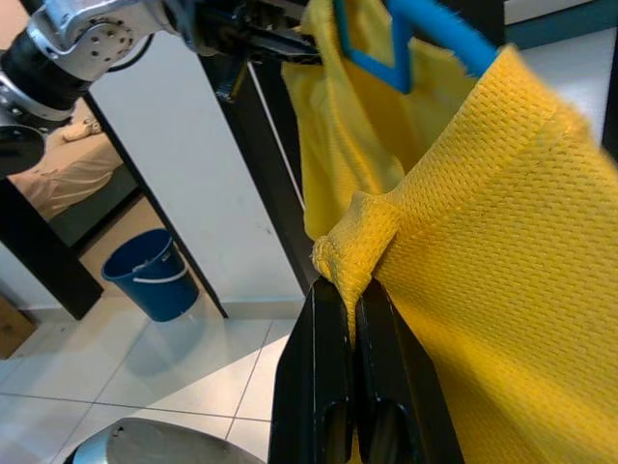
### From where this photo was taken, how far away is pixel x=524, y=420? Tell me briefly.
Its depth is about 3.2 inches.

### Find the depth of pixel x=55, y=74. Tell me briefly.
Pixel x=55, y=74 sits about 12.4 inches away.

### Estimate the distance that separates pixel x=530, y=410 and pixel x=494, y=367. Tell me briefly.
Just about 0.4 inches.

### Which of pixel x=185, y=439 or pixel x=411, y=366 is the shorter distance from the camera? Tell me briefly.
pixel x=411, y=366

